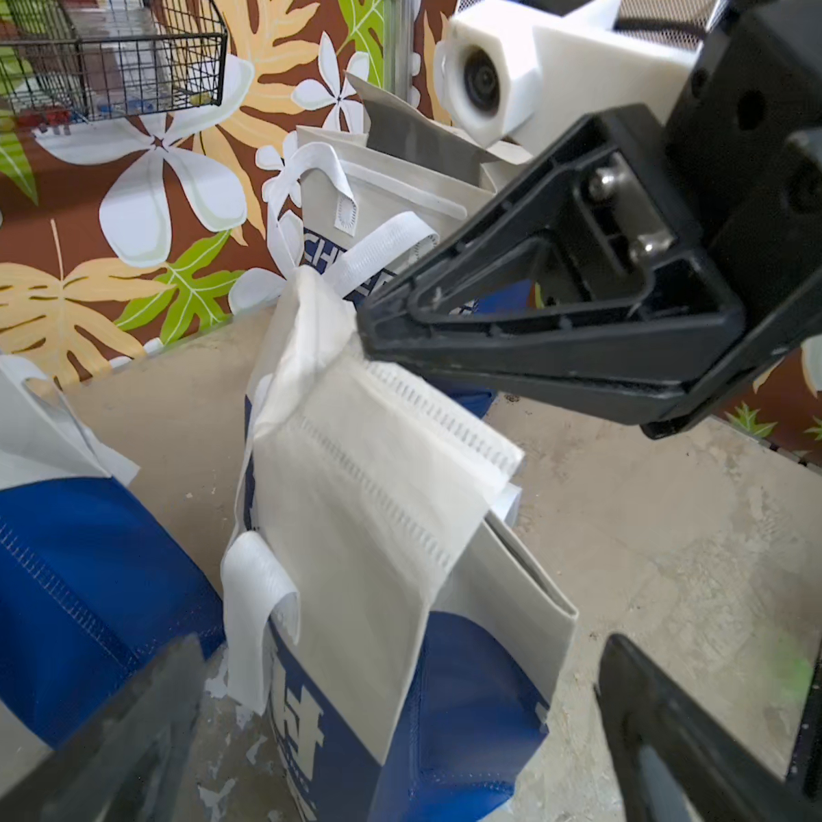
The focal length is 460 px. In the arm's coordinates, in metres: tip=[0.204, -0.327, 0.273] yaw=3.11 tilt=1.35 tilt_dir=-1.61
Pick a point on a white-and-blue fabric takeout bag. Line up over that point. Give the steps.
White-and-blue fabric takeout bag: at (378, 542)
Where the gripper would land: (401, 694)
Gap right in the picture: about -0.007 m
Gap up in the picture: about 0.021 m
Picture right, in the arm's axes = (cos(yaw), sin(yaw)) = (cos(3.11), sin(3.11)) = (-1.000, 0.032)
Picture up, in the arm's axes = (-sin(yaw), cos(yaw)) = (-0.032, -1.000)
Move = gap right * picture right + gap up * picture up = -0.007 * (-1.000, 0.032) + 0.021 * (-0.032, -1.000) = (0.006, -0.021) m
New position = tip + move = (0.204, -0.327) + (0.006, -0.021) = (0.210, -0.348) m
Length of the move = sqrt(0.006^2 + (-0.021)^2) = 0.022 m
Lined up before the move (within 0.02 m)? 0.022 >= 0.02, so no
